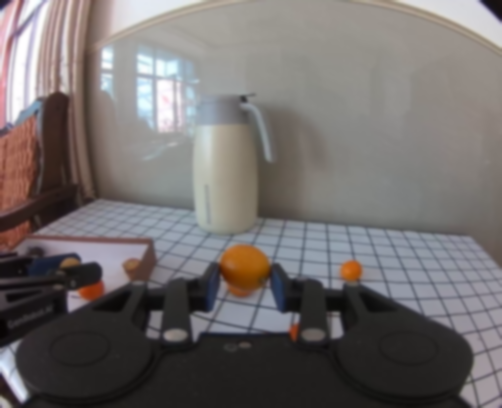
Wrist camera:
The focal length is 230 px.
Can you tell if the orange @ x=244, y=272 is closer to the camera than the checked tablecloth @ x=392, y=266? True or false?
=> true
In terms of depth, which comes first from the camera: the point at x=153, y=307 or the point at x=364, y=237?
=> the point at x=153, y=307
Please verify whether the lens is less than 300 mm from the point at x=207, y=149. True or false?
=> false
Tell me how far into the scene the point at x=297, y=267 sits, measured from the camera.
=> 364 mm
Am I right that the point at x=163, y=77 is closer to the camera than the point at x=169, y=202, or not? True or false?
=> true
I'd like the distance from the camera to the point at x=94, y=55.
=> 552 mm
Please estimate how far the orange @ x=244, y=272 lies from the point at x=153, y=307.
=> 61 mm
